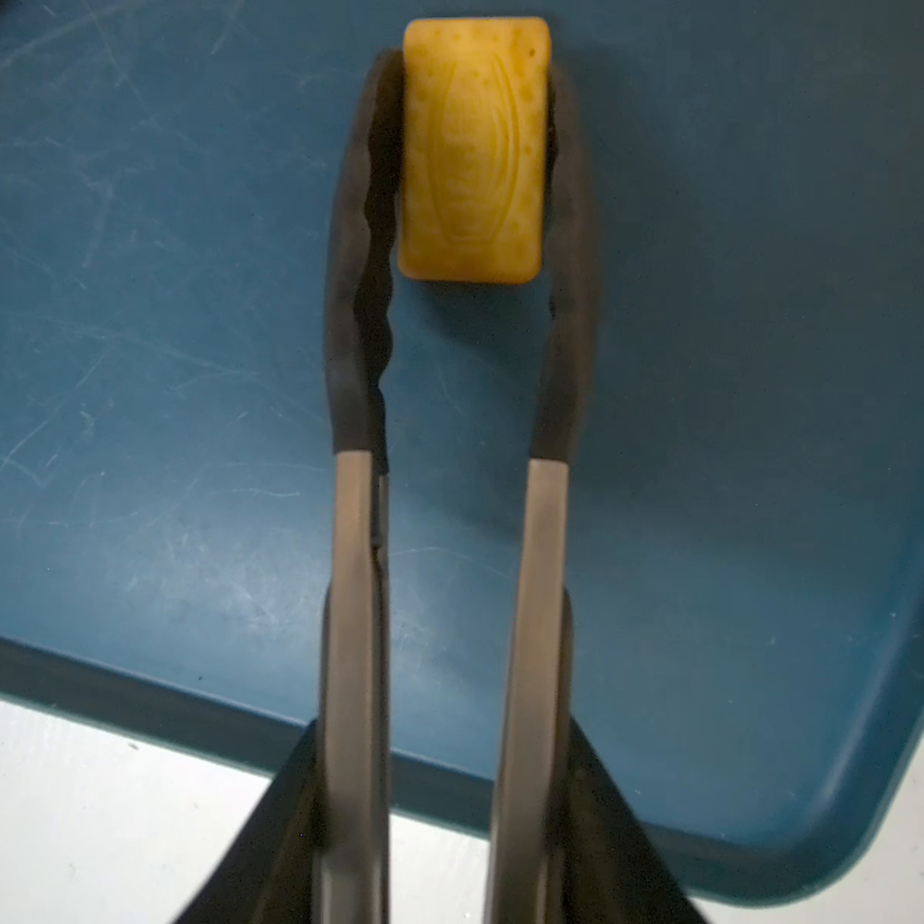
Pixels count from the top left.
After a 0.1m push forward along its pointing axis, is the end effector still shy of the yellow rectangular embossed cookie seen at x=473, y=152?
Answer:
No
For the fingers to point straight at the yellow rectangular embossed cookie seen at x=473, y=152, how much horizontal and vertical travel is needed? In m, please.
Answer:
0.009m to the right; 0.092m up
